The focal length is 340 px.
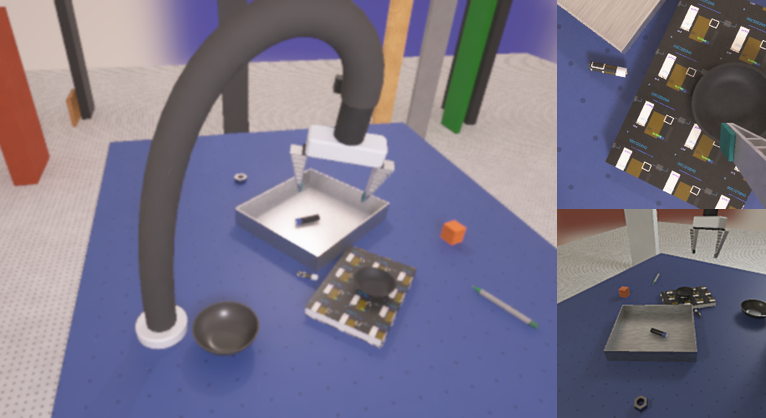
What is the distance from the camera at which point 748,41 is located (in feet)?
1.249

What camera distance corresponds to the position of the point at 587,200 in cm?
40.7

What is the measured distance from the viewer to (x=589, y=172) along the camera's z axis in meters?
0.405

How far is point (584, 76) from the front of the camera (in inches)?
15.58

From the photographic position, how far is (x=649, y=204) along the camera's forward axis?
0.410m
